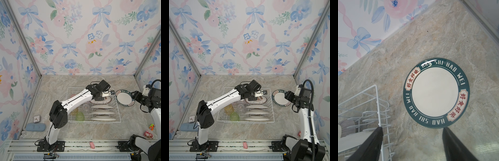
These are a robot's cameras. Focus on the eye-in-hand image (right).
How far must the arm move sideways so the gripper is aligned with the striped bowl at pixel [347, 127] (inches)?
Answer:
9.8 to the left
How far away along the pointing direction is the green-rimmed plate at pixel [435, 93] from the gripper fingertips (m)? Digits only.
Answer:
0.173
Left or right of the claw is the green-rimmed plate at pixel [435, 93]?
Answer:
right
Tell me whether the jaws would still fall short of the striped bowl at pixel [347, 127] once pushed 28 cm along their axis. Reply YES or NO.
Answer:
NO
